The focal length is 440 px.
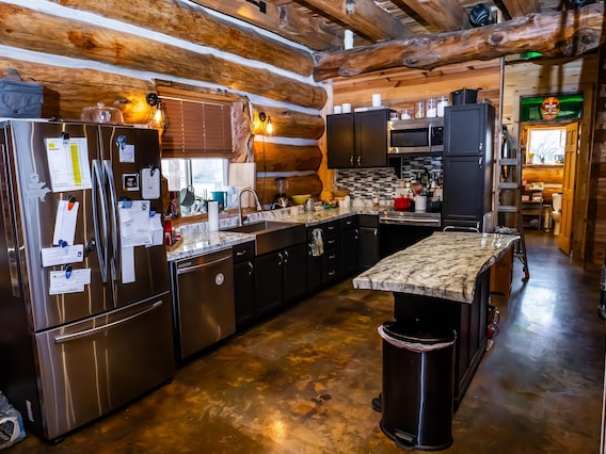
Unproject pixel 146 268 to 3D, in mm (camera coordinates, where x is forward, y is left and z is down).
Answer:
(2851, 1023, 269)

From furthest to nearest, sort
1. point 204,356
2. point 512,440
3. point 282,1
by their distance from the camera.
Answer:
point 282,1, point 204,356, point 512,440

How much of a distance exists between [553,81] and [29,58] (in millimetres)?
6820

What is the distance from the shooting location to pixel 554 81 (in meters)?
6.66

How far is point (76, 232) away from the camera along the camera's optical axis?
2440 mm

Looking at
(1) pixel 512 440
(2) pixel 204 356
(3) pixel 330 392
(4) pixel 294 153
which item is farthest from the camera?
(4) pixel 294 153

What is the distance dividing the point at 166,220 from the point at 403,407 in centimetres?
233

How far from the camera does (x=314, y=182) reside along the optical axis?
6133 mm

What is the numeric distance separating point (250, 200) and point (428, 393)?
318 cm

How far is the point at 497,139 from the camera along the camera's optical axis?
17.6 ft

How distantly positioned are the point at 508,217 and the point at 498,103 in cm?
156

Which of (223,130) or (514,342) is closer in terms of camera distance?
(514,342)

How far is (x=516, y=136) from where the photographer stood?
22.5 feet

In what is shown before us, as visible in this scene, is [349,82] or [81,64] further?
[349,82]

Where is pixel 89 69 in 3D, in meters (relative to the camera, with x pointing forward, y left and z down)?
(3.17, 1.56, -1.15)

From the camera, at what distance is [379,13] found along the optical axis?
15.7 feet

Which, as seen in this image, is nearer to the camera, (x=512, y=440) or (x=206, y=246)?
(x=512, y=440)

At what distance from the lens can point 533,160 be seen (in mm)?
10824

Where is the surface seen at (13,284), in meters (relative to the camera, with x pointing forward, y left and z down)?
(2.37, 1.59, 0.31)

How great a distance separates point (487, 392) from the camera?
2.96 meters

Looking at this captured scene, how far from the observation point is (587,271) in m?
5.99

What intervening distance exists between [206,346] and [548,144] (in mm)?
10423

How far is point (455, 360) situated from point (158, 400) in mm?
1941
